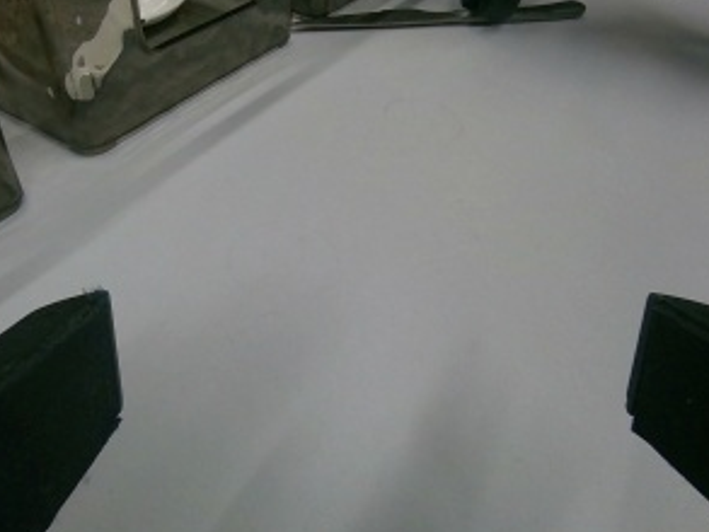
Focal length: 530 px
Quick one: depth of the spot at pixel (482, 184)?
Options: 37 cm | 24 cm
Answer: 24 cm
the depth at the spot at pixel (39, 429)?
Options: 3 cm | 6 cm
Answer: 6 cm
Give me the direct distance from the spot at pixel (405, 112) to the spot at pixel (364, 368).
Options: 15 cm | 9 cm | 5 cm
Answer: 15 cm
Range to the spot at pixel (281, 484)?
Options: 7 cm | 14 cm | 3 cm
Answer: 14 cm
